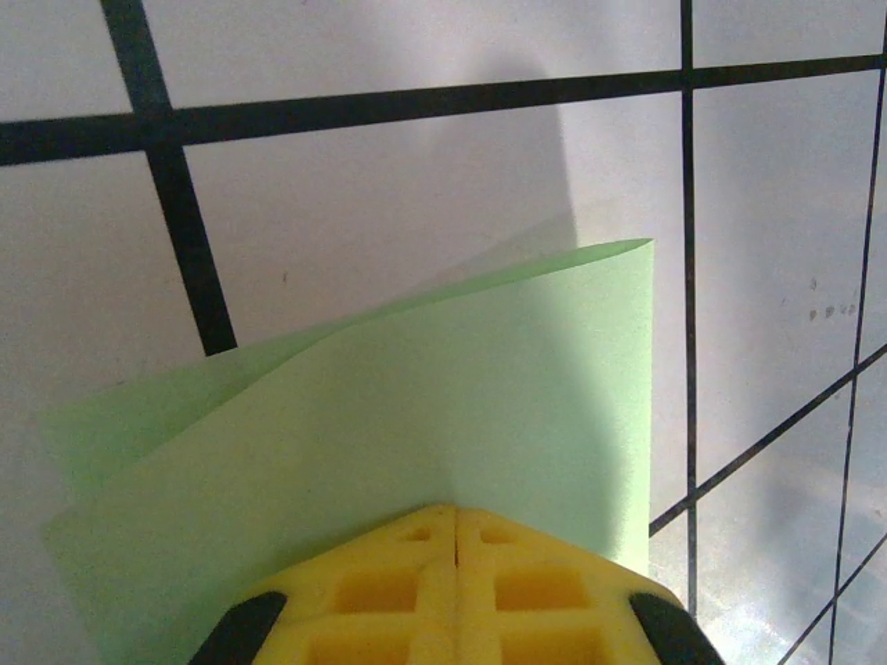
Say how far the tool tip is from the sheet at (416, 402).
2.6 cm
